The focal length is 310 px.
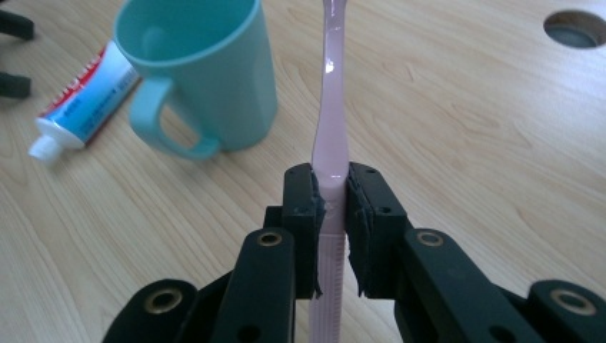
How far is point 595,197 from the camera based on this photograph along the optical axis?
7.84 inches

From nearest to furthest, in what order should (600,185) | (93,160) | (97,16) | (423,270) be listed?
(423,270), (600,185), (93,160), (97,16)

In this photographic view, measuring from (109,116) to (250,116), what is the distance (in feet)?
0.51

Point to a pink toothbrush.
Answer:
(330,122)

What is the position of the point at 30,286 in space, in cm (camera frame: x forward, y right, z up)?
(21.8, -19.2, -8.2)

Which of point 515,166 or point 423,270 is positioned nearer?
point 423,270

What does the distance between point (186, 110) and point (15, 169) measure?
0.20 m

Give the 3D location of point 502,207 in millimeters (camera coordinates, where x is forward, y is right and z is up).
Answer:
(203, 131, -24)

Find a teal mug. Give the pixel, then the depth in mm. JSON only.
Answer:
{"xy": [207, 70], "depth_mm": 165}

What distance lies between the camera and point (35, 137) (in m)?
0.28

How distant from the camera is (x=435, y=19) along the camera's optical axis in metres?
0.29

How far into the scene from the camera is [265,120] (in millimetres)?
237

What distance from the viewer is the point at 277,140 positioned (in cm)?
24.9

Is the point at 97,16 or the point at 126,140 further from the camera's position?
the point at 97,16

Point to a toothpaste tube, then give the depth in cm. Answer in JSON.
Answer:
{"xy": [86, 97], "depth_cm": 25.6}

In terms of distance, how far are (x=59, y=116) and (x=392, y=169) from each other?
0.857 feet

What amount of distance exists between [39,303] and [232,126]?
0.589ft

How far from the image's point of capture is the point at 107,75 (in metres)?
0.27

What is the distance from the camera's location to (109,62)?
27.5cm

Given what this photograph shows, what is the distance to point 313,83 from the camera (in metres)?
0.27
